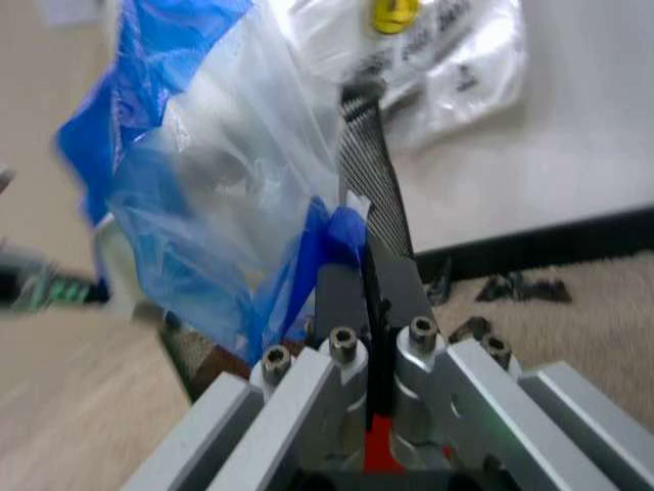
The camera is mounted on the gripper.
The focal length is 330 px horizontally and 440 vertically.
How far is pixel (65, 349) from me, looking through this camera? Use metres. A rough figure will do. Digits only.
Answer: 1.60
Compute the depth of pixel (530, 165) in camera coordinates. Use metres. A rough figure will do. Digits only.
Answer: 0.47
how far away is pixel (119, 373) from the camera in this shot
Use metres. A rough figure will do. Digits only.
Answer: 1.07
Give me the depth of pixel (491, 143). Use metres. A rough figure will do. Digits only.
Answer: 0.49
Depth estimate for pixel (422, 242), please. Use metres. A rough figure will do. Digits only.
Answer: 0.62
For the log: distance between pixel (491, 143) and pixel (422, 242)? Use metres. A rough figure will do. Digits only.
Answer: 0.18
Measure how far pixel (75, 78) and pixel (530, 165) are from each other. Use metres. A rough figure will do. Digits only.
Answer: 2.11
